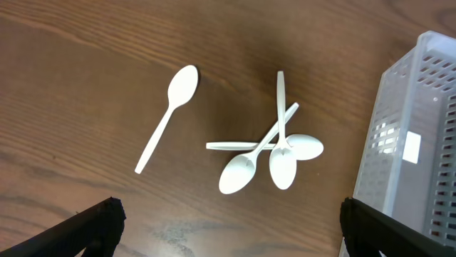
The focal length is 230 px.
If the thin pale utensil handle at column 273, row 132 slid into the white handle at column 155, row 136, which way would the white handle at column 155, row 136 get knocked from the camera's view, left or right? Left
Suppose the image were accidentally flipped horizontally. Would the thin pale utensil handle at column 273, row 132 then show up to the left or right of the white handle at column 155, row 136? Left
